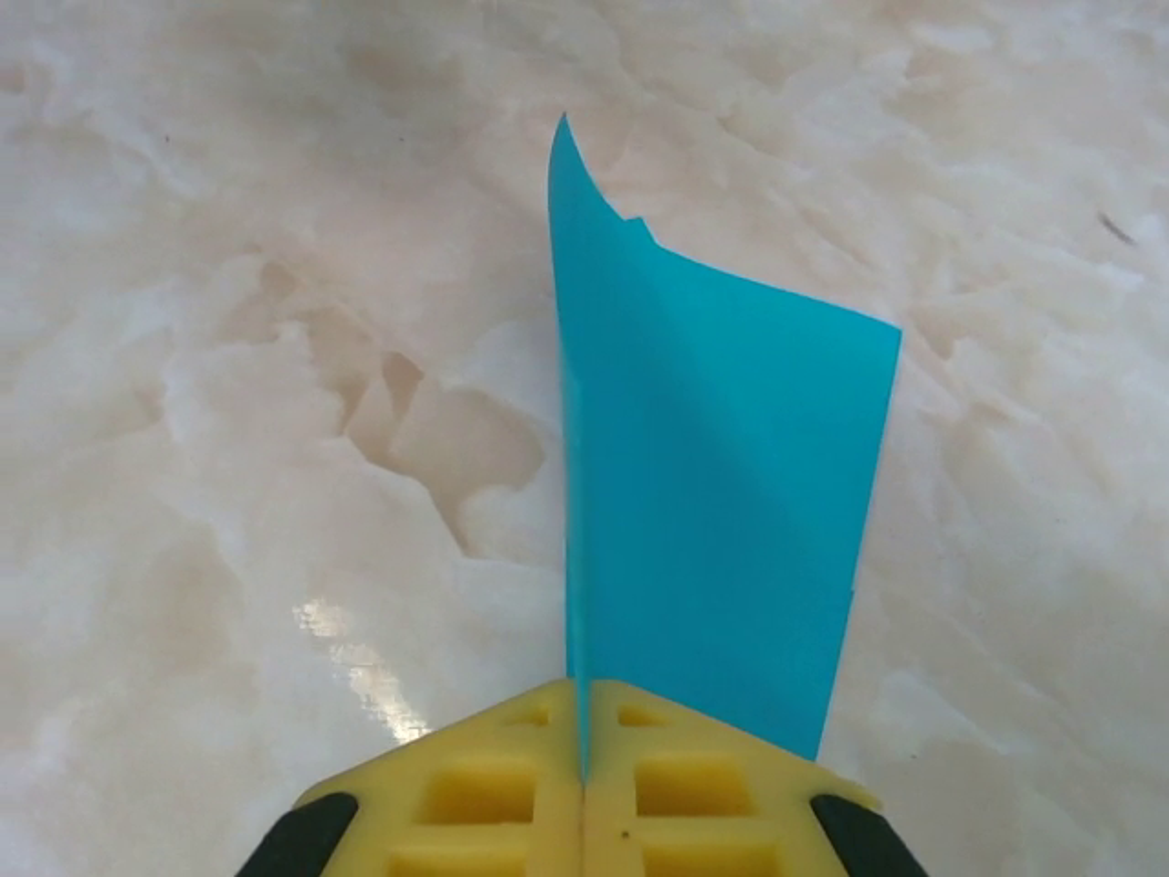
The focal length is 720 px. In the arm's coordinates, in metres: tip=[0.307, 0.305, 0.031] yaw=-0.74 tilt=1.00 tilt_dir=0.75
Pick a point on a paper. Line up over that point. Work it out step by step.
Paper: pixel (727, 397)
Going straight down, the gripper lands at: (571, 744)
Offset right in the image: about 0.031 m
Offset up in the image: about 0.067 m
Image right, in the arm's axes = (cos(yaw), sin(yaw)) = (cos(-0.74), sin(-0.74)) = (0.738, -0.674)
Image up, in the arm's axes = (-sin(yaw), cos(yaw)) = (0.674, 0.738)
Move = offset right * image right + offset up * image up = 0.031 * (0.738, -0.674) + 0.067 * (0.674, 0.738) = (0.068, 0.029) m
New position = tip + move = (0.307, 0.305) + (0.068, 0.029) = (0.375, 0.334) m
Distance to move = sqrt(0.068^2 + 0.029^2) = 0.074 m
Lined up to begin with (within 0.02 m)? 0.074 >= 0.02, so no
